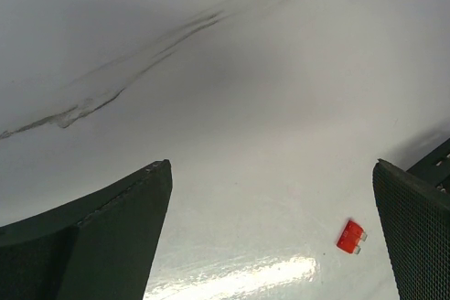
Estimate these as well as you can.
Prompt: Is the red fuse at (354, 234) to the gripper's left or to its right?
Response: right

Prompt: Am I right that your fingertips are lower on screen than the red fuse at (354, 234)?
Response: no

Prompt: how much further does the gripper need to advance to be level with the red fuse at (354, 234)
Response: 0.011m

